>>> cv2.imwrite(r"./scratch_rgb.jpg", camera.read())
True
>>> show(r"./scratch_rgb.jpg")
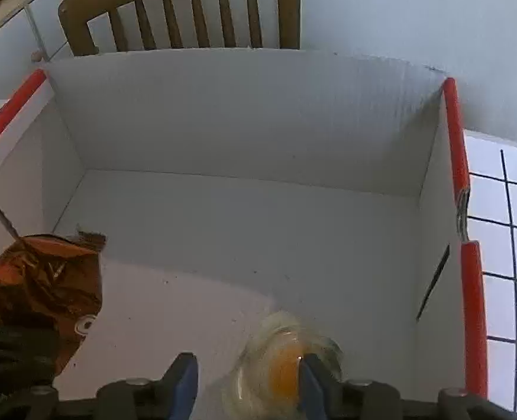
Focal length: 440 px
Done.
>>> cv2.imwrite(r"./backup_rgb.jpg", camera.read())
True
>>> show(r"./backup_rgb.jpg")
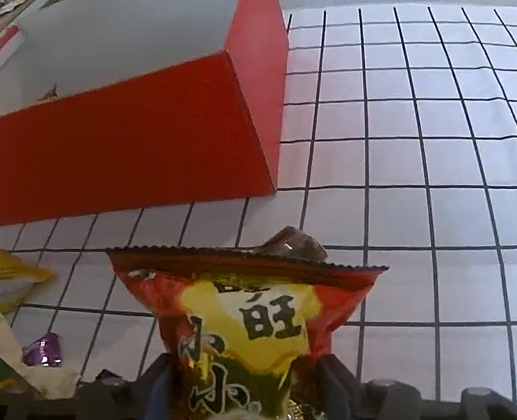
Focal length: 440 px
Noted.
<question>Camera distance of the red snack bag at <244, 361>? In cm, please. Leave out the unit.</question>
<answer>12.1</answer>
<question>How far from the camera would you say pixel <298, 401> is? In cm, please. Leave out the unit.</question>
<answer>11.9</answer>
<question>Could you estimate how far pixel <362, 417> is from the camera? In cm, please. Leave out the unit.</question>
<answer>8.4</answer>
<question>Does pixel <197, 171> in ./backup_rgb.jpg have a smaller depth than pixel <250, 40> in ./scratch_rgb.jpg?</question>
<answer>yes</answer>
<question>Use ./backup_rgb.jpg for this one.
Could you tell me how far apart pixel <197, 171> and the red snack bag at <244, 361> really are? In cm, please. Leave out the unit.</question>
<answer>16.7</answer>
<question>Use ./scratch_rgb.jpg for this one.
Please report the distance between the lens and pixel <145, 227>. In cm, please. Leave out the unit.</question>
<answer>31.3</answer>
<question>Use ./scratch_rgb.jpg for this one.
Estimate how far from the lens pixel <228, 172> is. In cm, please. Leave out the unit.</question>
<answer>33.1</answer>
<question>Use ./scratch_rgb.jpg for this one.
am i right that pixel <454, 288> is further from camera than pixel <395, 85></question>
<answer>no</answer>
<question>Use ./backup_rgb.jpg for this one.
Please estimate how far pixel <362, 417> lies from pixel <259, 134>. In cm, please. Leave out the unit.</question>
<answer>18.8</answer>
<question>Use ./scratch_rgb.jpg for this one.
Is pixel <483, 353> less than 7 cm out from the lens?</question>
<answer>no</answer>
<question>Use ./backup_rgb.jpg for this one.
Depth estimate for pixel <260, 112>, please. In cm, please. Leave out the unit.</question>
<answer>26.1</answer>
